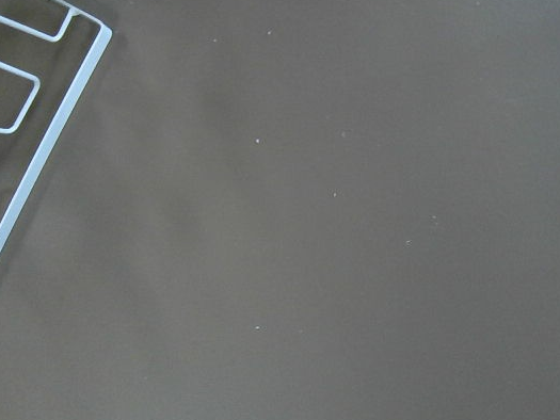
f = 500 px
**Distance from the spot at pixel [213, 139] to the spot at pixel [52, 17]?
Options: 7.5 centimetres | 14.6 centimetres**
14.6 centimetres

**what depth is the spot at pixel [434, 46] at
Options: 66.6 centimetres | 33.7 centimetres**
33.7 centimetres

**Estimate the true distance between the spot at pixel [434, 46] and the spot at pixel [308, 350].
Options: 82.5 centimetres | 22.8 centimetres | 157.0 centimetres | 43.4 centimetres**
22.8 centimetres

